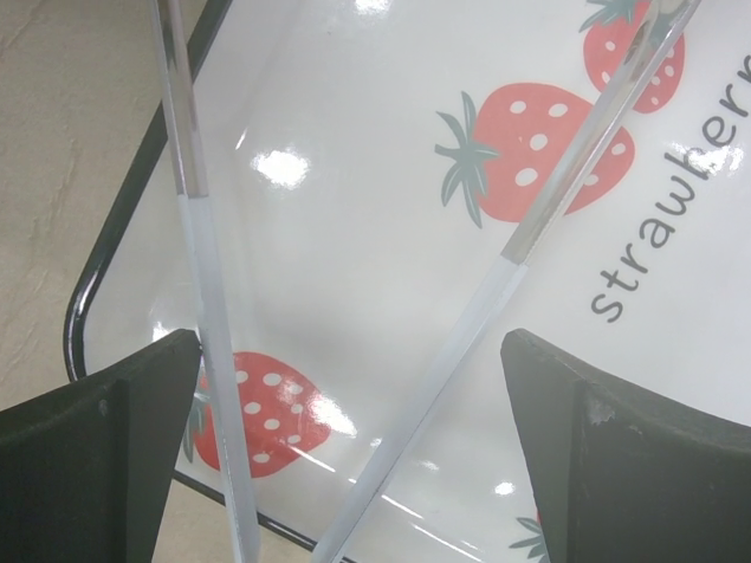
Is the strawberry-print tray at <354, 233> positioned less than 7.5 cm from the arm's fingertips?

yes

